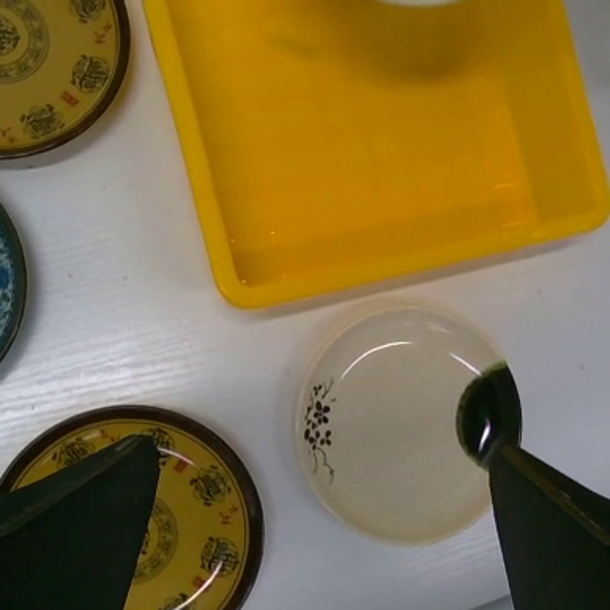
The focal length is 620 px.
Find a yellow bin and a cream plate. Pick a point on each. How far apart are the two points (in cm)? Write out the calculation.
Yellow bin: pixel (368, 141), depth ≈ 40.4 cm
Cream plate: pixel (385, 461), depth ≈ 40.2 cm
Offset across the image ≈ 20.9 cm
Depth offset = 40.4 − 40.2 = 0.2 cm
Total distance = √(offset across the image² + depth offset²) = √(20.9² + 0.2²) = 20.9 cm
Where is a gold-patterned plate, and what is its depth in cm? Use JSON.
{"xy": [199, 560], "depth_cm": 37.0}
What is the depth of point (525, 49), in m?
0.399
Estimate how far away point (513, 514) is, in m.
0.128
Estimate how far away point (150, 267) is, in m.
0.369
